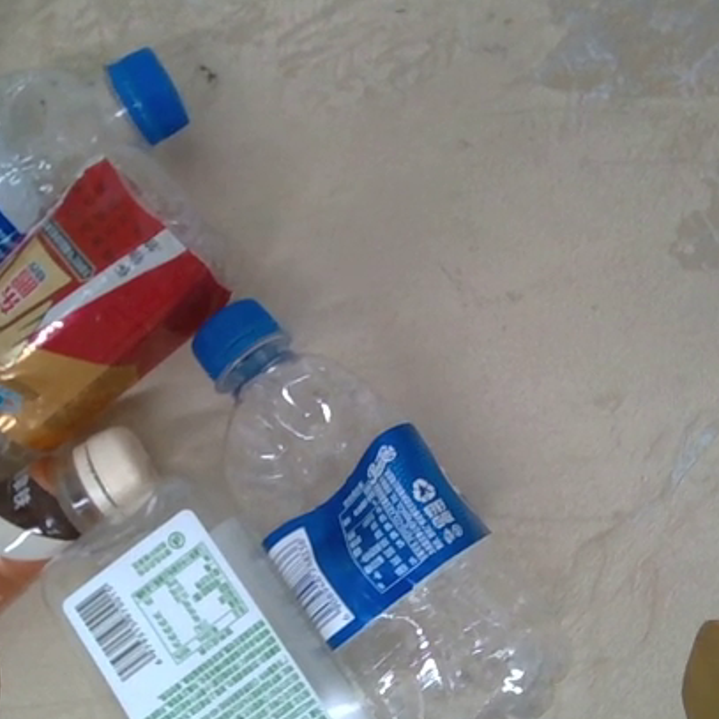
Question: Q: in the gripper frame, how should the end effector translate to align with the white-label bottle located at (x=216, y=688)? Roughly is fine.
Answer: left by 0.04 m, down by 0.10 m

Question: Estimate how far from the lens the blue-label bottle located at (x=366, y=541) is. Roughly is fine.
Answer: 0.20 m

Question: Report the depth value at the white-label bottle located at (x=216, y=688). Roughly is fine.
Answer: 0.21 m

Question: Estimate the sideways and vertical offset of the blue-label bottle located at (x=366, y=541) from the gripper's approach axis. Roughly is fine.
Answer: right by 0.01 m, down by 0.05 m

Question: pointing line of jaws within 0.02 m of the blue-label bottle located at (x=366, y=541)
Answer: no

